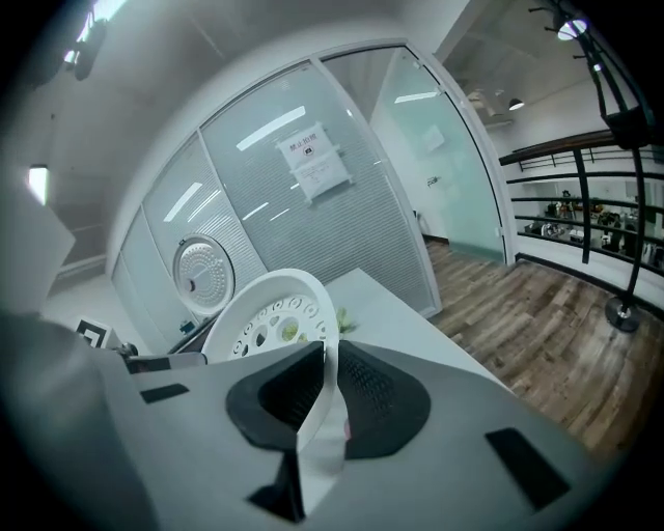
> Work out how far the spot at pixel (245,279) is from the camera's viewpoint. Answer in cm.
116.8 cm
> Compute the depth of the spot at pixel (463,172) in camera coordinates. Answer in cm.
108.5 cm
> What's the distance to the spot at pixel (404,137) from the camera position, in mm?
1586 mm
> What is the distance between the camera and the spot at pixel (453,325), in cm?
97.8 cm
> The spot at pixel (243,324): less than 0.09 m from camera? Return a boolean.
false
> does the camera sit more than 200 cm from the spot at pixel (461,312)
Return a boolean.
false
